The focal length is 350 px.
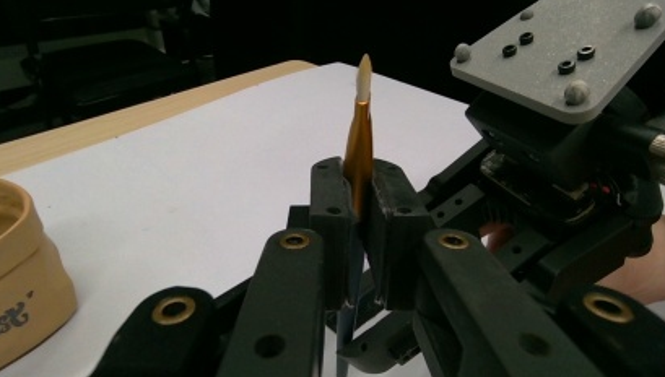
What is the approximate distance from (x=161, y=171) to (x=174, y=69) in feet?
3.12

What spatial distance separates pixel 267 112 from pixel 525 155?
0.36 meters

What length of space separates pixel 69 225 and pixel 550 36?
327 millimetres

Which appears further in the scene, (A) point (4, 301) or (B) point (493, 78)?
(A) point (4, 301)

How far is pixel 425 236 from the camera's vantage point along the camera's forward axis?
0.255ft

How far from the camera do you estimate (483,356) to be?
2.01 inches

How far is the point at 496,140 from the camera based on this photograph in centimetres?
14.4

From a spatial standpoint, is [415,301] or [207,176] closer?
[415,301]

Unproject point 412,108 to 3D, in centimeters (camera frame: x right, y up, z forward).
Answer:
(11.2, 11.4, 49.9)

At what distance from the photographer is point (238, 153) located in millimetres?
368

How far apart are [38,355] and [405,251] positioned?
224 mm

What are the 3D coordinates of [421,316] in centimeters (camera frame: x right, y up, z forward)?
(2.0, -2.9, 8.0)

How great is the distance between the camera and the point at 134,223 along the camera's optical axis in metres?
0.28

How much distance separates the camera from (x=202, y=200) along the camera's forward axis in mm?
306

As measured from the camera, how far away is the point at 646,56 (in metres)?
0.11

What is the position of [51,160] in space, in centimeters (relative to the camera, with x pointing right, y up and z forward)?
(-26.8, 2.7, 33.2)

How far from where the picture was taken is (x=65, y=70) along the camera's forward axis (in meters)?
1.03

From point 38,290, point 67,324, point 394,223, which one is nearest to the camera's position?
point 394,223

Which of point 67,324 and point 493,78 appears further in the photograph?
point 67,324

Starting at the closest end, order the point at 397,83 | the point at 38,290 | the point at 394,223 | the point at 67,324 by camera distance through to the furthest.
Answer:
the point at 394,223
the point at 38,290
the point at 67,324
the point at 397,83

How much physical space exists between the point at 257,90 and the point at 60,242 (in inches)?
12.39

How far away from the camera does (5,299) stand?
169 millimetres

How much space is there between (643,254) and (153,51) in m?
1.40
